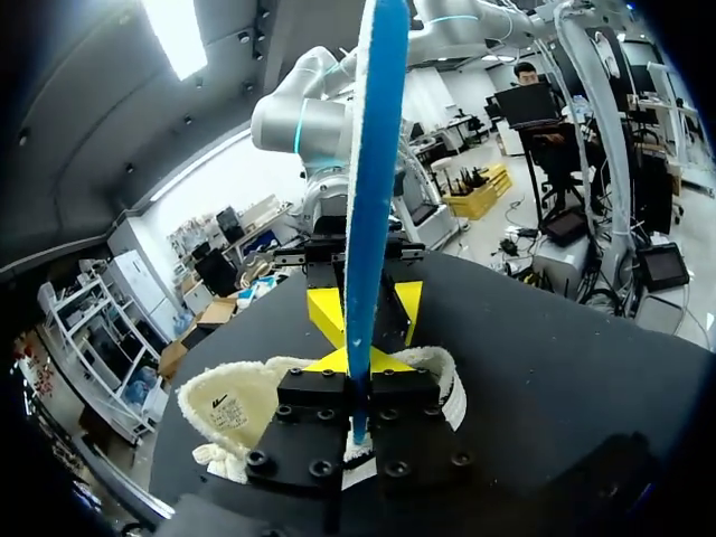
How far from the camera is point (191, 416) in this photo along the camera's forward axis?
8.1 centimetres

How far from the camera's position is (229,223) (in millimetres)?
3914

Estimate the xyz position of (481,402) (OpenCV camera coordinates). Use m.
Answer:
(0.096, 0.110, 0.145)

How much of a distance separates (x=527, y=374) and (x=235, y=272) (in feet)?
12.482

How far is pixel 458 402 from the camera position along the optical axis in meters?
0.138

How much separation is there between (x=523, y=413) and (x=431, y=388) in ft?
0.404

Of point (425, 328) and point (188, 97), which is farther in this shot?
point (188, 97)

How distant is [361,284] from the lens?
6.5 centimetres

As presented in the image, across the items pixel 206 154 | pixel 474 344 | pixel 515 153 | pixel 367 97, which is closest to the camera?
pixel 367 97

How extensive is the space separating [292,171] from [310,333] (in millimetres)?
4597

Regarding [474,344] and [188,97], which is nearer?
[474,344]

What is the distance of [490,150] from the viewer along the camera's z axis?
4119 millimetres

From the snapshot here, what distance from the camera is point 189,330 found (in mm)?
1207

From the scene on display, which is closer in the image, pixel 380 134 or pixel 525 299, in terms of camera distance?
pixel 380 134

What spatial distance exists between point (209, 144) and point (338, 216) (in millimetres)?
4572

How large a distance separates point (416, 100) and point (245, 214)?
483.5cm

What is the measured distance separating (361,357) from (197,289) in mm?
4006

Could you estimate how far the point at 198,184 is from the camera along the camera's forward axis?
12.117ft

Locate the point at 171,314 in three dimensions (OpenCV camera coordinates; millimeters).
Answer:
(-3360, 936, 3150)

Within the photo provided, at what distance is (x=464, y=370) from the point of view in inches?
7.06

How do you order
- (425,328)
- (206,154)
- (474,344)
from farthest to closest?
1. (206,154)
2. (425,328)
3. (474,344)

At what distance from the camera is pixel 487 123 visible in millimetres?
5106

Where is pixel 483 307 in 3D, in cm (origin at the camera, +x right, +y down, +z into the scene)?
(13.4, 4.8, 22.8)
